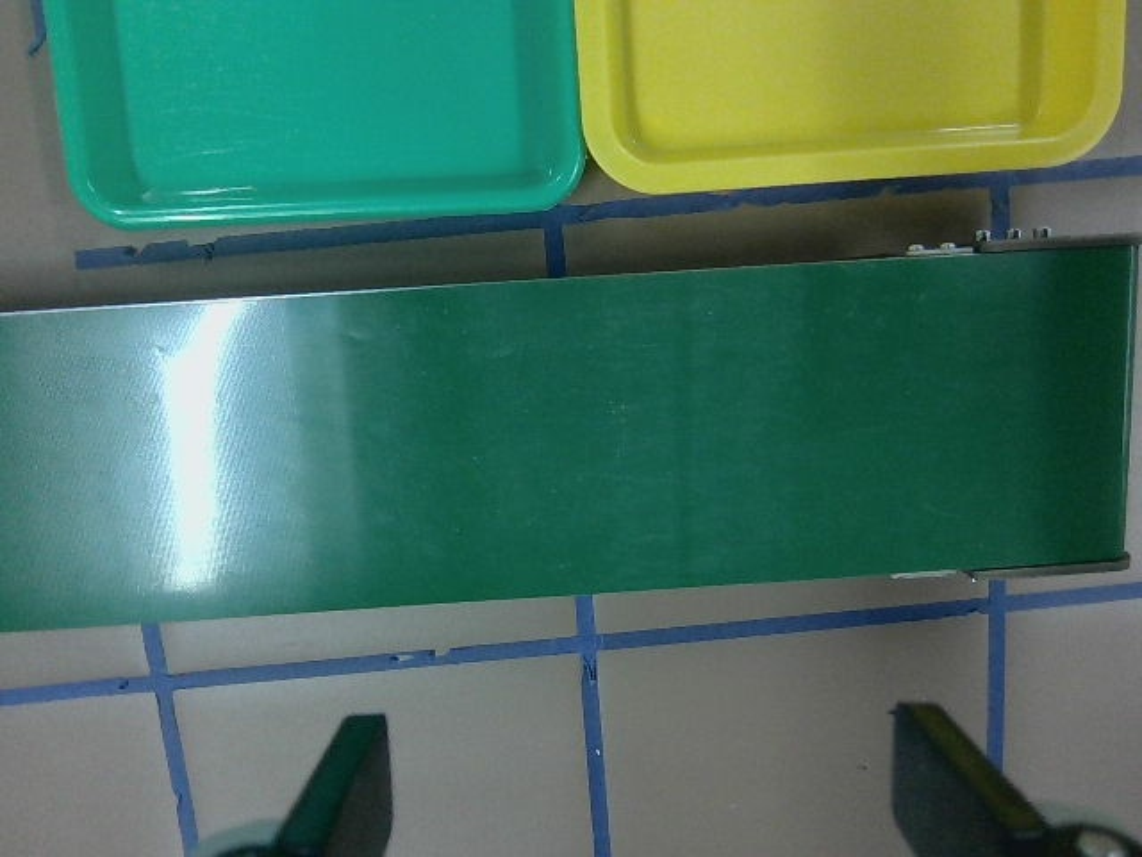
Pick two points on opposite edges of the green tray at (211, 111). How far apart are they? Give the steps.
Actual size ≈ 25.0 cm
Edges: (59, 114), (577, 114)
Size in pixels = 577 - 59 = 518 px
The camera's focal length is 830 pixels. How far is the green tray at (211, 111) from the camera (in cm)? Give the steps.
Depth = focal length * actual size / size in pixels = 830 * 25.0 / 518 = 40.1 cm
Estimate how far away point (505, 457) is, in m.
0.382
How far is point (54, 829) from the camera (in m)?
0.490
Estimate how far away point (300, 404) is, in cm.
37.7
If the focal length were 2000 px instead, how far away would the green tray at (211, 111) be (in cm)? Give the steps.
Depth = focal length * actual size / size in pixels = 2000 * 25.0 / 518 = 96.5 cm
